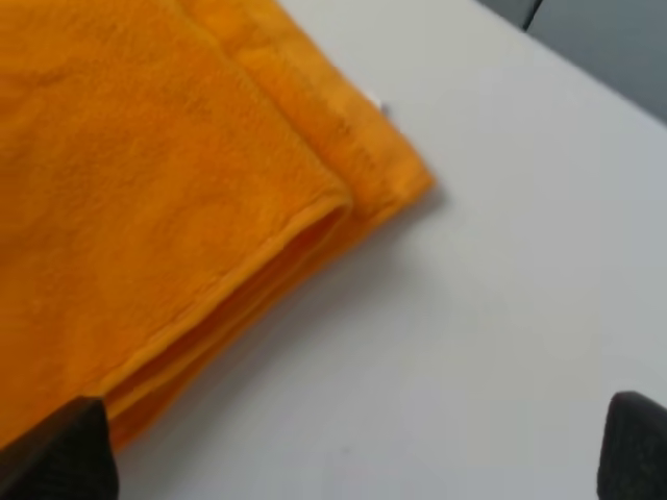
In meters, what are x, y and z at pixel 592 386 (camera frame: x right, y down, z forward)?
(0.091, 0.048, 0.228)

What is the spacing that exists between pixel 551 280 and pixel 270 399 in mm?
111

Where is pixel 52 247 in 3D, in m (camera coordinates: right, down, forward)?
(-0.096, -0.001, 0.218)

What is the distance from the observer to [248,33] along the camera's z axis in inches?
10.05

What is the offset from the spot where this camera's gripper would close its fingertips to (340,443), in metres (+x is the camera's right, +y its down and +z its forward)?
(-0.001, 0.037, 0.101)

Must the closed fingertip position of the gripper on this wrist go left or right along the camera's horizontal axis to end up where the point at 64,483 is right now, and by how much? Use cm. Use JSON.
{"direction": "left", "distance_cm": 4.8}

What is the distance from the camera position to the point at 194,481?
8.57 inches

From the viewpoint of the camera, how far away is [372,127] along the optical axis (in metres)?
0.246

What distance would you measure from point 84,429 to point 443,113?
18.5 cm

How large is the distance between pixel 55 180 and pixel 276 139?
7.9cm

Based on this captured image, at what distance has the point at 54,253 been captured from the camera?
218 mm

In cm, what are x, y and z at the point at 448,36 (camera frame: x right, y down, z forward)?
(4.7, -8.9, 26.6)

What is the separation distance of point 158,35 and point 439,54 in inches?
4.40

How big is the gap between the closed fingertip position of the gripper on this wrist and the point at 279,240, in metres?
0.102

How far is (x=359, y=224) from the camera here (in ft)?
0.776

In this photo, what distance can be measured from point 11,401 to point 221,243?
8.1cm

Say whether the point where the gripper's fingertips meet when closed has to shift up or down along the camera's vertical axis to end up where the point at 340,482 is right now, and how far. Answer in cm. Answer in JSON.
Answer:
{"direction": "down", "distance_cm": 4.9}

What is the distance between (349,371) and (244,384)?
0.038 meters

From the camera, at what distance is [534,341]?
0.230 meters

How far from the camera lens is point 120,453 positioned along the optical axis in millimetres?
219

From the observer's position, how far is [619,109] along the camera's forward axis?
0.259m

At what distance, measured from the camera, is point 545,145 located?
25.2 cm
